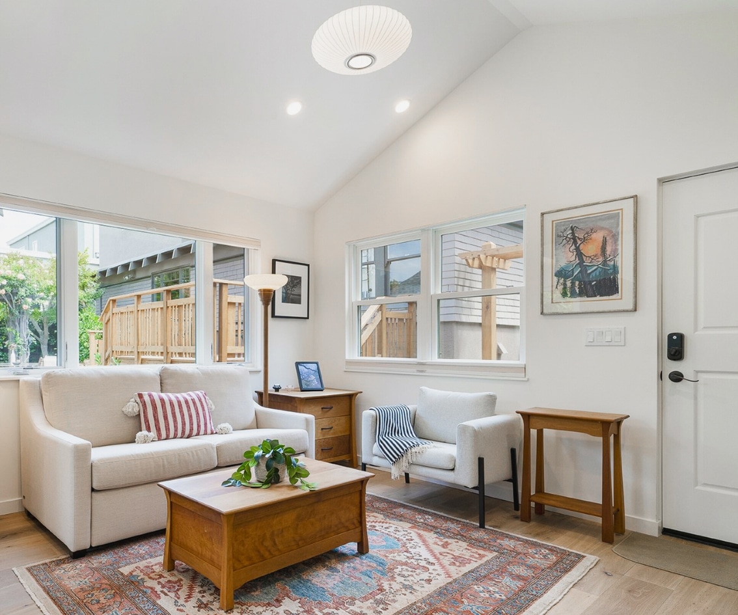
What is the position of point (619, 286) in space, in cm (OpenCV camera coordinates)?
(145, -12, 301)

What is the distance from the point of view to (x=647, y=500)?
9.47 feet

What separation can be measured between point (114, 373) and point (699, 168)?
3601mm

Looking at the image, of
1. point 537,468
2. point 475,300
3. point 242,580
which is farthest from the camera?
point 475,300

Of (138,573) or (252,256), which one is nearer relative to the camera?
(138,573)

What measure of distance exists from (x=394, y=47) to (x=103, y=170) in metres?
2.36

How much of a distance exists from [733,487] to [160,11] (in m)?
3.85

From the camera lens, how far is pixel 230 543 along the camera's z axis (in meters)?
2.06

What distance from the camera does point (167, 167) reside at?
12.6ft

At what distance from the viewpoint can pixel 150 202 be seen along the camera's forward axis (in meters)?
3.81

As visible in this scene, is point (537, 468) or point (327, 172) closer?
point (537, 468)

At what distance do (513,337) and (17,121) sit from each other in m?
3.38

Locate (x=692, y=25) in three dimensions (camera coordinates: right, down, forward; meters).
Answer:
(1.73, -1.51, 2.80)

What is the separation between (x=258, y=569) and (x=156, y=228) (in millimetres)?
2629

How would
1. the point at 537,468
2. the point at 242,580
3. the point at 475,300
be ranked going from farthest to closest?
the point at 475,300 → the point at 537,468 → the point at 242,580

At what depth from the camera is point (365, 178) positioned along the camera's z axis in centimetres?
455

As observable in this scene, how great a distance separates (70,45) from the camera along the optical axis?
2.73 metres

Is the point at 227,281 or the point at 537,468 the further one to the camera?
the point at 227,281

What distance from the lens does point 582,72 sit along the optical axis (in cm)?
322

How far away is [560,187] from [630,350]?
109 centimetres

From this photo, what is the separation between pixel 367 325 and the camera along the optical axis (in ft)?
15.2

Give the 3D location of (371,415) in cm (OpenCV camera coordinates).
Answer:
(2, 72, 349)

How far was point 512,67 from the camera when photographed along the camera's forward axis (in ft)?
11.7
